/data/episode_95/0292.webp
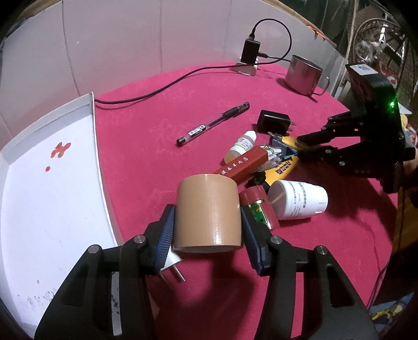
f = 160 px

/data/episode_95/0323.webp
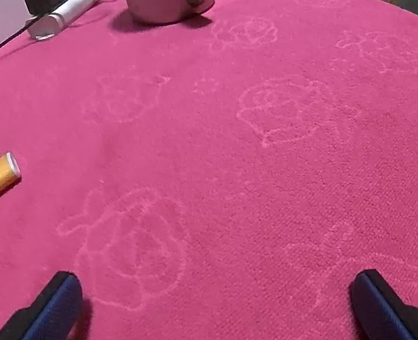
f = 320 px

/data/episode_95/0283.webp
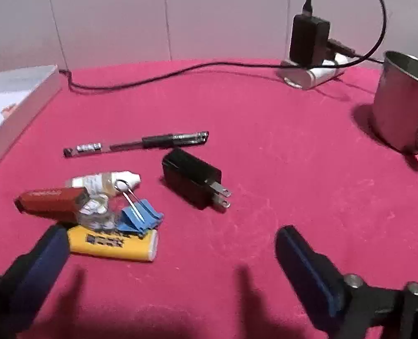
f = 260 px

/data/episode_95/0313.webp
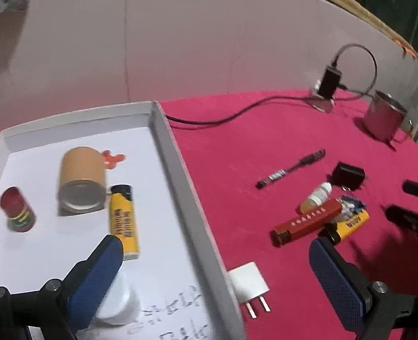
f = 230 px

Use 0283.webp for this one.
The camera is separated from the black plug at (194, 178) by 17.8 cm.
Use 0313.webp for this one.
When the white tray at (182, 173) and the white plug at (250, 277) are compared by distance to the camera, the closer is the white plug.
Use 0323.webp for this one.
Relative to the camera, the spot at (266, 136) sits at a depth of 16.3 cm.
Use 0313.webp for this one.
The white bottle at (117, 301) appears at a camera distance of 10.1 cm.
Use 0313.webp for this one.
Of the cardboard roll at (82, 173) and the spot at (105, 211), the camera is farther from the spot at (105, 211).
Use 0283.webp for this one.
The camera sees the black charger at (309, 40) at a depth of 27.5 cm.
